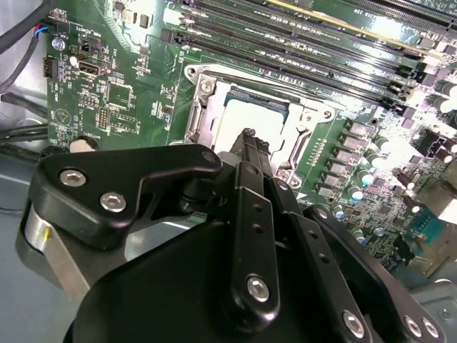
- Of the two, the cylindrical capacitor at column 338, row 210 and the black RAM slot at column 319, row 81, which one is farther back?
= cylindrical capacitor
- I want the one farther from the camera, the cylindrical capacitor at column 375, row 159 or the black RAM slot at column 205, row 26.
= cylindrical capacitor
